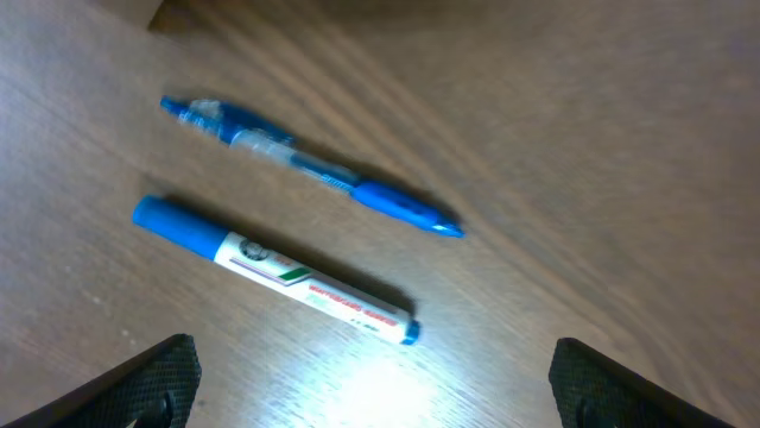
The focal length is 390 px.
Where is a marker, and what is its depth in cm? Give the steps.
Position in the image: (217, 244)
Endpoints: (136, 206), (417, 337)
Span in pixels = √((417 − 136)² + (337 − 206)²) = 310 px
Actual span ≈ 13.8 cm
Distance from the camera = focal length × actual span ÷ span in pixels = 390 × 13.8 ÷ 310 = 17.4 cm
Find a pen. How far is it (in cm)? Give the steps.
Position in the image: (241, 130)
Endpoints: (164, 96), (455, 222)
Span in pixels = √((455 − 164)² + (222 − 96)²) = 317 px
Actual span ≈ 14.2 cm
Distance from the camera = focal length × actual span ÷ span in pixels = 390 × 14.2 ÷ 317 = 17.5 cm
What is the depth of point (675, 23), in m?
0.18
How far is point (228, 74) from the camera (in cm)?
16.7
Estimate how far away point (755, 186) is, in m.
0.20
